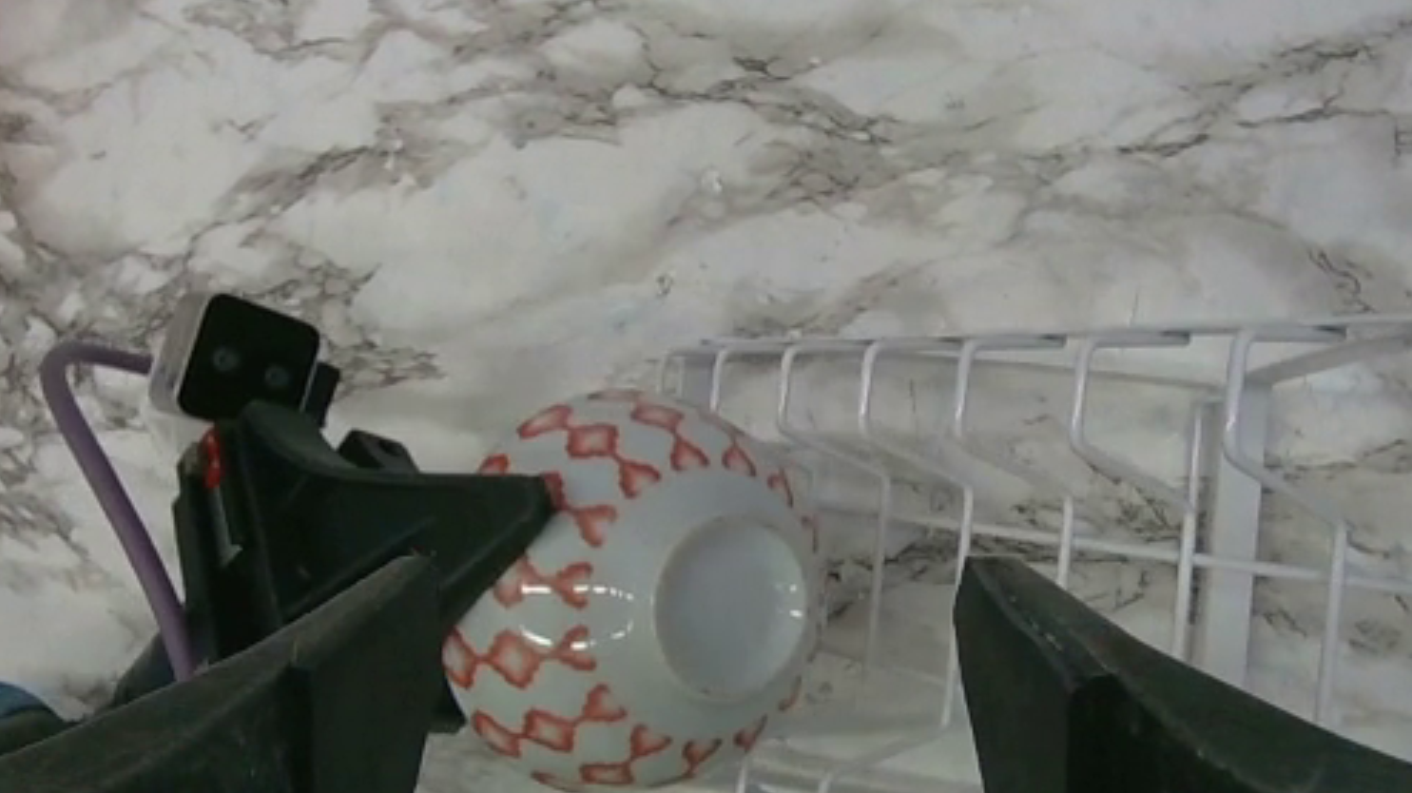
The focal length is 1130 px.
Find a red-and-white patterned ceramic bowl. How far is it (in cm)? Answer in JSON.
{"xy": [640, 646], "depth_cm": 27.5}
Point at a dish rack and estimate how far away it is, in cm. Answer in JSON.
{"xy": [1382, 523], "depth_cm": 37.4}
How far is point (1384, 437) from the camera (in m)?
0.38
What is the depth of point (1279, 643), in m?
0.38
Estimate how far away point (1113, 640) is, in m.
0.11
